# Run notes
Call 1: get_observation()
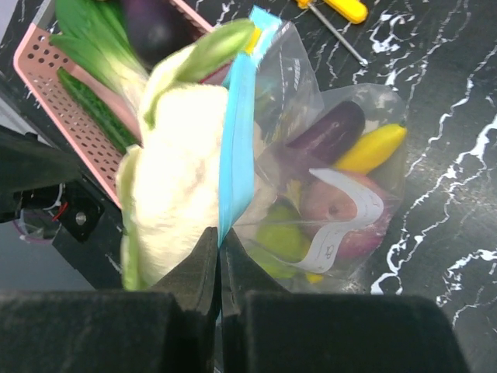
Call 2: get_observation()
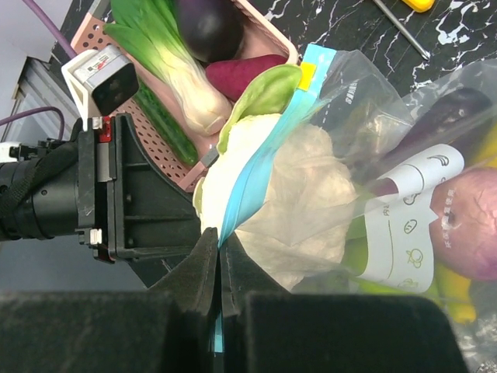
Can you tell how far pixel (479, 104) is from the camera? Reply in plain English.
It's roughly 328 millimetres from the lens.

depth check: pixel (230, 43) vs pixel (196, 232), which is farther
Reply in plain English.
That's pixel (230, 43).

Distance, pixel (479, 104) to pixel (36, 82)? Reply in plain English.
I'd say 725 millimetres.

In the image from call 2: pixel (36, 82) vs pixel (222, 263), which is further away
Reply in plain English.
My answer is pixel (36, 82).

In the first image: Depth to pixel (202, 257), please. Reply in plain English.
Pixel (202, 257) sits about 105 millimetres away.

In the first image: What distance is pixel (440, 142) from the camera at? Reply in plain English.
337 millimetres.

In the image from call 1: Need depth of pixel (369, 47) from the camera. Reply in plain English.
Around 361 millimetres.

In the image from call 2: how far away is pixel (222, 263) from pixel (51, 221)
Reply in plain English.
I'd say 168 millimetres.

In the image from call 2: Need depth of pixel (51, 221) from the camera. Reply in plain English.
215 millimetres or so.

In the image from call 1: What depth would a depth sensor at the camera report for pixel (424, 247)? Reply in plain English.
Around 340 millimetres.

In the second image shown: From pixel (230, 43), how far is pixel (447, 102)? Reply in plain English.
230 millimetres

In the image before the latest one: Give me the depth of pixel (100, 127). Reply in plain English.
Looks like 453 millimetres.

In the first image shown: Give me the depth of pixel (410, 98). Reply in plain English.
That's 347 millimetres.

